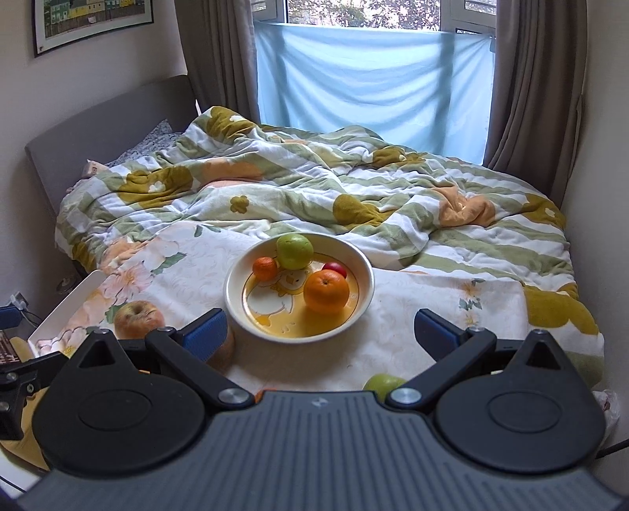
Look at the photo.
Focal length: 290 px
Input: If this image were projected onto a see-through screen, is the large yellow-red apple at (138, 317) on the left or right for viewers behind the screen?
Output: right
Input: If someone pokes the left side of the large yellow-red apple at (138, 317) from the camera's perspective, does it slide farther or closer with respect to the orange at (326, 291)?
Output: closer
